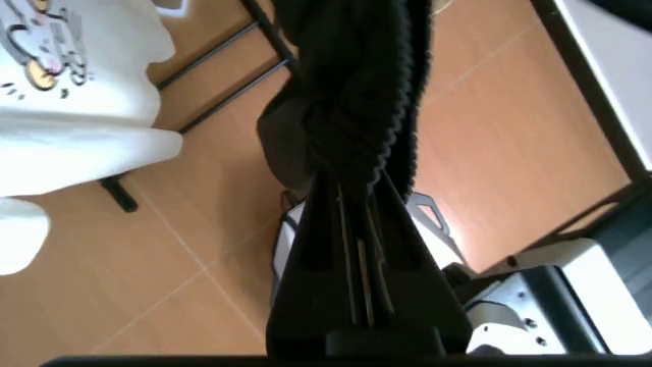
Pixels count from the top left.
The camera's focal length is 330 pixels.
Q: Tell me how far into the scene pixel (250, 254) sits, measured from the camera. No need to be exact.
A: About 120 cm from the camera.
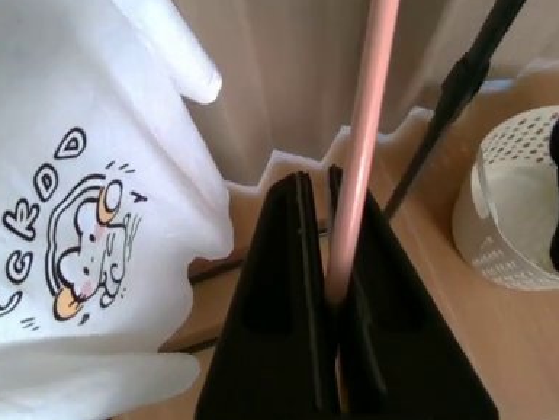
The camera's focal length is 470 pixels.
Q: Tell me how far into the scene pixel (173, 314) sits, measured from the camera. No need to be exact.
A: About 77 cm from the camera.
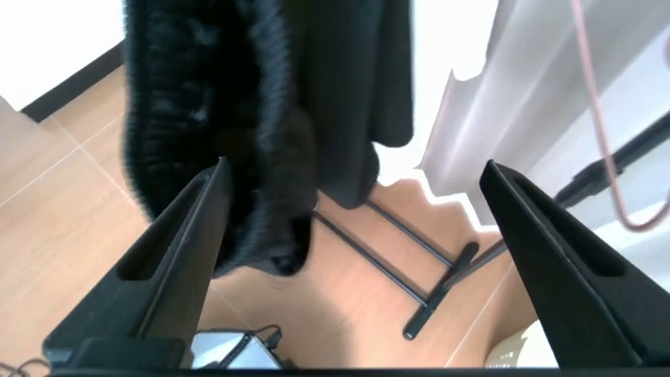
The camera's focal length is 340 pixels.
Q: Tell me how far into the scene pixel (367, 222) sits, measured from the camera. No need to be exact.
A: About 122 cm from the camera.
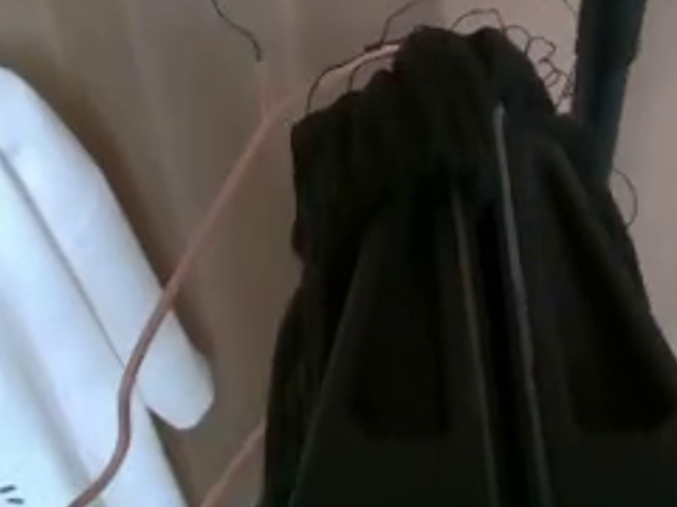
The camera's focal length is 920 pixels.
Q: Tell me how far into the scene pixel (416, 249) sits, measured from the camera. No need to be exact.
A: About 11 cm from the camera.
